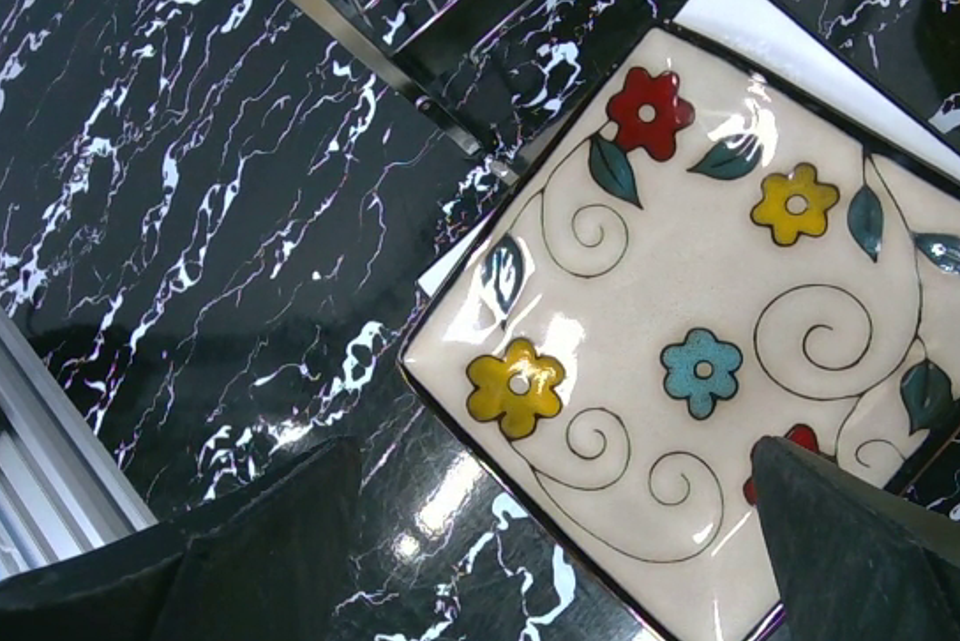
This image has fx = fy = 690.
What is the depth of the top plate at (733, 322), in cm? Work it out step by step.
Real size ~ 23.2 cm
Edge pixels: (534, 516), (914, 119)
Size in the image = sqrt((914 - 534)**2 + (516 - 119)**2) = 550 px
Distance from the camera = focal length * real size / size in the image = 690 * 23.2 / 550 = 29.1 cm
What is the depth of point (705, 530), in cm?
28.6
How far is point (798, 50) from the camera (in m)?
0.298
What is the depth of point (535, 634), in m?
0.349
